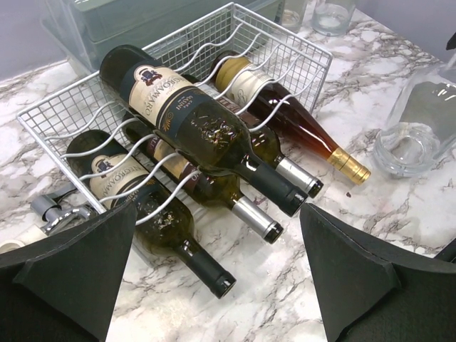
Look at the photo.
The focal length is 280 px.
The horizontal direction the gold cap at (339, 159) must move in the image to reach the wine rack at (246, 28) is left.
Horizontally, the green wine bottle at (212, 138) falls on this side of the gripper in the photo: left
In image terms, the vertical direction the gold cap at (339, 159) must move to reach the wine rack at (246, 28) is up.
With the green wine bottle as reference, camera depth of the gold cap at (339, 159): farther.
